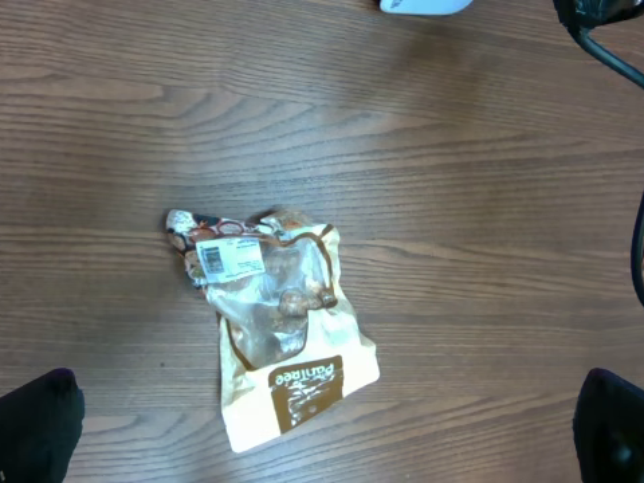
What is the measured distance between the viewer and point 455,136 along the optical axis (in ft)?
1.441

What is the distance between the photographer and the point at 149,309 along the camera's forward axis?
1.213ft

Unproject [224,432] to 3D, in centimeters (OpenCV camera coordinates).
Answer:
(-9.0, 17.7, 39.8)

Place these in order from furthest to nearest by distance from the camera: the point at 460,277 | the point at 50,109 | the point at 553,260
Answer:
the point at 553,260
the point at 460,277
the point at 50,109

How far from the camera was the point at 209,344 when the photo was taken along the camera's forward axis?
1.270 ft

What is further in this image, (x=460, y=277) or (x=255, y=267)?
(x=460, y=277)

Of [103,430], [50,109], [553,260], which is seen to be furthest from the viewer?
[553,260]

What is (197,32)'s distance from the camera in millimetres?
362

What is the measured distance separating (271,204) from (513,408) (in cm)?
35.0

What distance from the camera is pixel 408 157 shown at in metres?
0.427

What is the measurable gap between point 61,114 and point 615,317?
610 mm

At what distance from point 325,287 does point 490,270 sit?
190mm

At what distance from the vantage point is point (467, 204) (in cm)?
45.0

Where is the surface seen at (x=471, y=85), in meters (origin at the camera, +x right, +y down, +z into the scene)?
(0.149, -0.156, 0.440)

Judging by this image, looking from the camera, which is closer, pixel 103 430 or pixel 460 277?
pixel 103 430

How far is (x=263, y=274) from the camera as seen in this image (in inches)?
14.26

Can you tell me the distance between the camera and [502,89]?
0.450m

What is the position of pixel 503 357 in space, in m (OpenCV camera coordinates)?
(0.196, 0.126, 0.479)

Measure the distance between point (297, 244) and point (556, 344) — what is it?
0.332m

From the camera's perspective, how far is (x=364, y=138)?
0.412 metres

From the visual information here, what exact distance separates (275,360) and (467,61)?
13.43 inches

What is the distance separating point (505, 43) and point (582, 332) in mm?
329

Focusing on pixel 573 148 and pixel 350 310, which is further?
pixel 573 148
